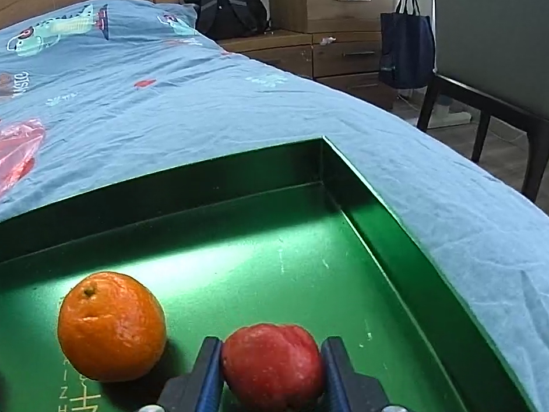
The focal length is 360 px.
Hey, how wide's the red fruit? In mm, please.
approx. 33 mm
